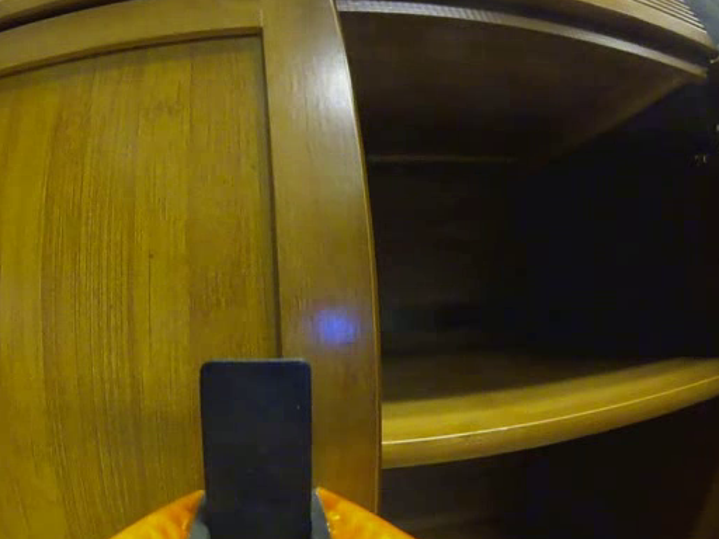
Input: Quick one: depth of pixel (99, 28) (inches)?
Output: 6 inches.
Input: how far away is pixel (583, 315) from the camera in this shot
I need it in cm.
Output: 44 centimeters.
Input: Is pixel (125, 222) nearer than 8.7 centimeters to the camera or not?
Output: No.
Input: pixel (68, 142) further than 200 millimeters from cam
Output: No.
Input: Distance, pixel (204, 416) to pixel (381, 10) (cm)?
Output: 22 centimeters.
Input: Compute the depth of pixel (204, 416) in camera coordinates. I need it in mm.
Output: 111 millimeters.
